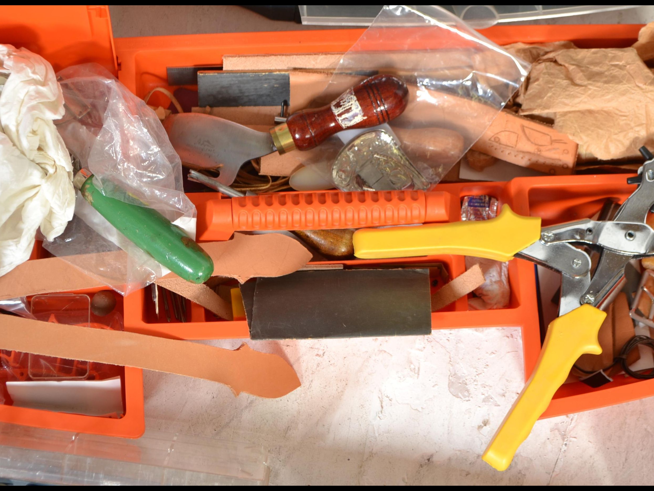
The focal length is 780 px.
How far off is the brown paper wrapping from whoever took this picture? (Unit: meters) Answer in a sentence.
It's about 0.522 m away.
